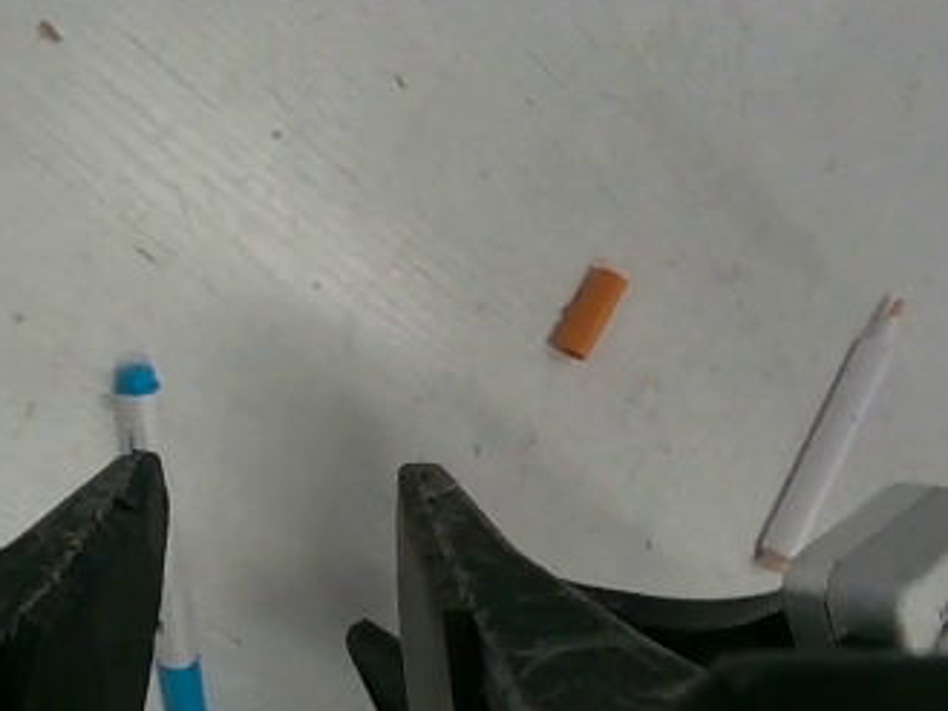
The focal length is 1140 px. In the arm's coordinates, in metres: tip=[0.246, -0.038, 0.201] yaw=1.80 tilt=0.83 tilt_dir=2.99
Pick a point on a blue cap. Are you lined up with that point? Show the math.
Blue cap: pixel (182, 686)
Going straight down, the gripper lands at: (56, 337)
Error right in the picture ≈ 0.034 m
Error up in the picture ≈ -0.109 m
Picture right, in the arm's axes = (cos(yaw), sin(yaw)) = (cos(1.80), sin(1.80)) = (-0.227, 0.974)
Picture up, in the arm's axes = (-sin(yaw), cos(yaw)) = (-0.974, -0.227)
Move = error right × picture right + error up × picture up = 0.034 × (-0.227, 0.974) + (-0.109) × (-0.974, -0.227) = (0.098, 0.058) m
Target = tip + move = (0.246, -0.038) + (0.098, 0.058) = (0.344, 0.020) m
Length of the move = √(0.098² + 0.058²) = 0.114 m
Lined up (within 0.02 m)? 0.114 ≥ 0.02, so no
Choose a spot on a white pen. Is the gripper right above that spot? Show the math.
White pen: pixel (854, 390)
Going straight down, the gripper lands at: (56, 337)
Error right in the picture ≈ 0.295 m
Error up in the picture ≈ -0.032 m
Picture right, in the arm's axes = (cos(yaw), sin(yaw)) = (cos(1.80), sin(1.80)) = (-0.227, 0.974)
Picture up, in the arm's axes = (-sin(yaw), cos(yaw)) = (-0.974, -0.227)
Move = error right × picture right + error up × picture up = 0.295 × (-0.227, 0.974) + (-0.032) × (-0.974, -0.227) = (-0.036, 0.295) m
Target = tip + move = (0.246, -0.038) + (-0.036, 0.295) = (0.210, 0.257) m
Length of the move = √((-0.036)² + 0.295²) = 0.297 m
Lined up (within 0.02 m)? 0.297 ≥ 0.02, so no
